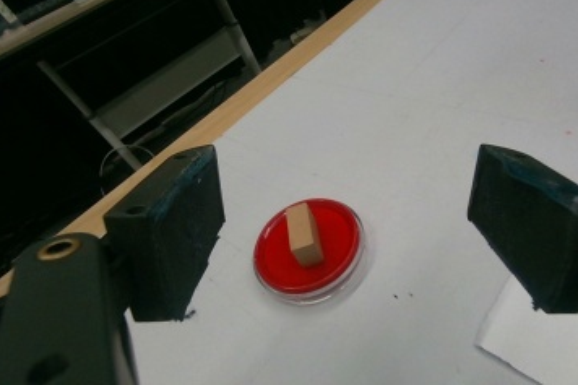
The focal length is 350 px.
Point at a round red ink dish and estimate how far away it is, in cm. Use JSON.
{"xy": [302, 285], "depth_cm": 22.0}
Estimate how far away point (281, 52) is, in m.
1.773
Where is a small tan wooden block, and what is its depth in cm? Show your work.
Location: (302, 229)
Edges: (296, 206), (309, 264)
Size in pixels = √((309 − 296)² + (264 − 206)²) = 59 px
Real size ≈ 3.9 cm
Depth = focal length × real size / size in pixels = 350 × 3.9 / 59 = 23.1 cm
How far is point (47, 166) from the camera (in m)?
1.375
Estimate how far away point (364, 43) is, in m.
0.448
